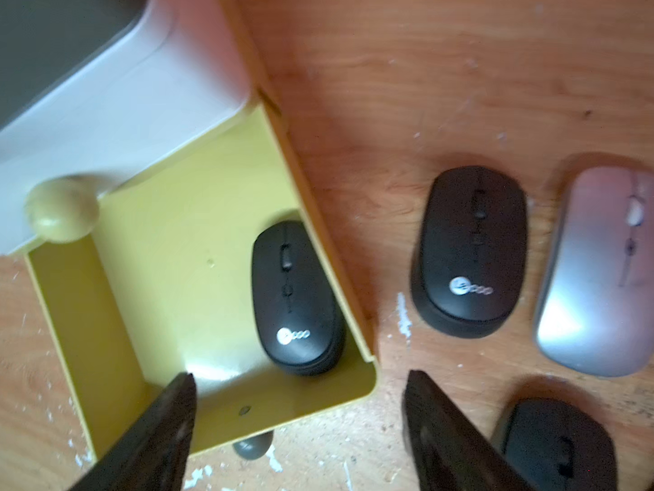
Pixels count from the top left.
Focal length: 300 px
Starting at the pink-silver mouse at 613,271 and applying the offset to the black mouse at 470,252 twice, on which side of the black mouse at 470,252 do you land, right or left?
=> left
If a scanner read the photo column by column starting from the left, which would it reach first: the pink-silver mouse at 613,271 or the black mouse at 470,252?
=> the black mouse
